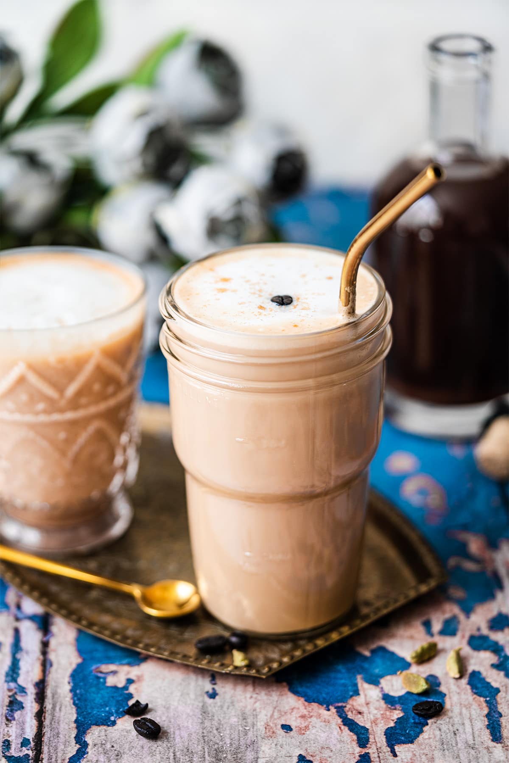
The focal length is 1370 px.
width check, the bottle neck at pixel (459, 94) vs 0.05 m: is it wider
(1) Yes
(2) No
(2) No
Which is of larger size, the spoon bowl at pixel (168, 598) or the bottle neck at pixel (459, 94)?
(1) the bottle neck
(2) the spoon bowl
(1) the bottle neck
Looking at the picture, what's the actual width of the gold metal straw at pixel (381, 226), in m?
0.006 m
